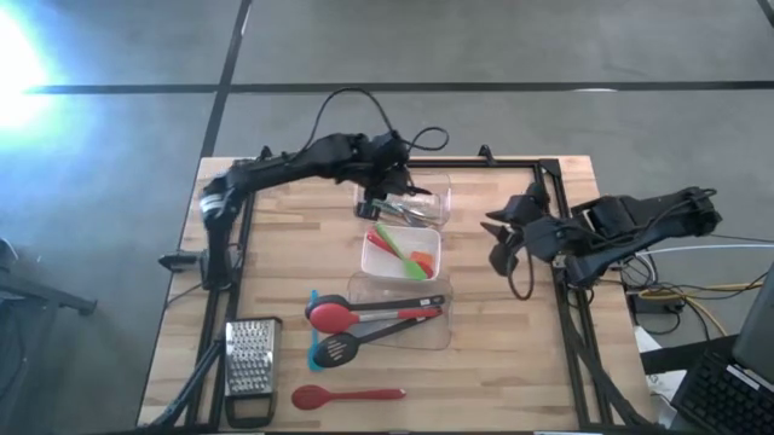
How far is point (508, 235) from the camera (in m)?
0.721
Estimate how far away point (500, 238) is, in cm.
71.8
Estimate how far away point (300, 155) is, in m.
0.697
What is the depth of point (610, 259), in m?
0.850
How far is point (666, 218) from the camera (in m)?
0.616
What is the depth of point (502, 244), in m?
0.693
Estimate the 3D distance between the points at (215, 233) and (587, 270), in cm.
81.4
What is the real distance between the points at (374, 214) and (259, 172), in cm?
27.1
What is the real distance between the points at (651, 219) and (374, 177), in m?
0.490
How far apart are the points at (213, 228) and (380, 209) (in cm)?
34.1
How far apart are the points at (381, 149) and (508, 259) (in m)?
0.309
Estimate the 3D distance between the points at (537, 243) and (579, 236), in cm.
7.0
